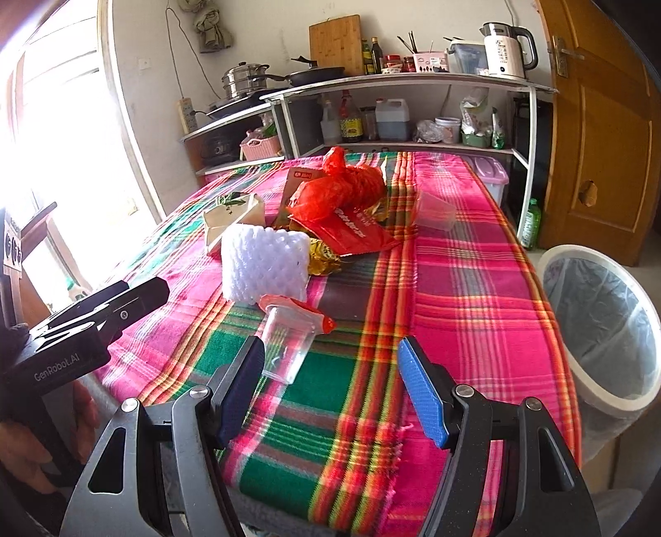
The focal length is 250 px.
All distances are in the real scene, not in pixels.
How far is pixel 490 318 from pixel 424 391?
9.9cm

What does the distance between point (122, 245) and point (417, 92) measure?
1957 mm

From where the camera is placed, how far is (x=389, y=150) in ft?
3.86

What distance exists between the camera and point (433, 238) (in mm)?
224

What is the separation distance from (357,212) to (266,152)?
1.02 meters

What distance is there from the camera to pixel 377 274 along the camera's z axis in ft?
0.65

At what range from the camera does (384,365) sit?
0.14 metres

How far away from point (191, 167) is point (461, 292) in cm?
159.1

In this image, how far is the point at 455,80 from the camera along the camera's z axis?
2.065ft

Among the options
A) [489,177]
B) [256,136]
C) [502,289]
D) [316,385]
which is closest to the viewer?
[316,385]

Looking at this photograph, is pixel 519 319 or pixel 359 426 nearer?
pixel 359 426

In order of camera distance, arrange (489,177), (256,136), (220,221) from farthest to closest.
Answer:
(256,136), (489,177), (220,221)

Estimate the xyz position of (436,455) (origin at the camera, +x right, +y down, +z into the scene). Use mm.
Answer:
(50, 83, 90)

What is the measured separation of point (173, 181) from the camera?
3.953ft

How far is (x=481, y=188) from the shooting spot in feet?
0.97

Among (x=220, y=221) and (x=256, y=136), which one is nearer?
(x=220, y=221)

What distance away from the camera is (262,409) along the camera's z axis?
5.05 inches

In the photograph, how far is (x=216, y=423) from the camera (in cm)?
6.3

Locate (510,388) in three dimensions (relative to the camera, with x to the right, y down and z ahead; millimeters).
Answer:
(101, 61, 105)

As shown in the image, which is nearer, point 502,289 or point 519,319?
point 519,319

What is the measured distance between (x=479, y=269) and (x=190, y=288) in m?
0.27

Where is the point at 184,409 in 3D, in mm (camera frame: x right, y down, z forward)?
(-45, 41, 62)

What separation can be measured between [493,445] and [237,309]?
0.662ft
